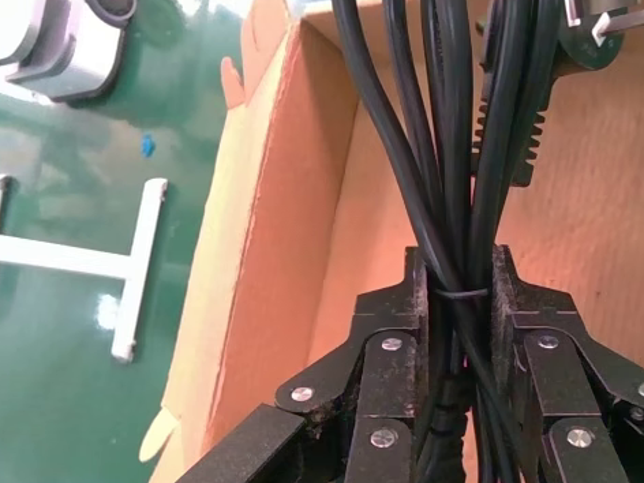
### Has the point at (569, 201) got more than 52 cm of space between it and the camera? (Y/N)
N

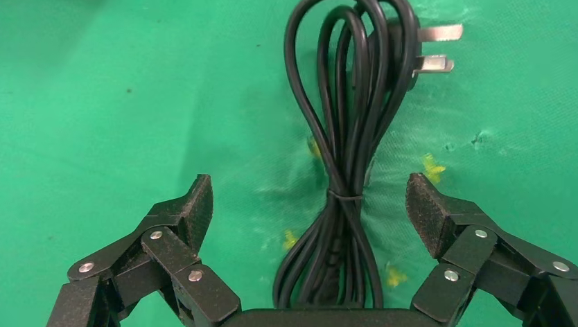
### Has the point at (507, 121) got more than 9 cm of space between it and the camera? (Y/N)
Y

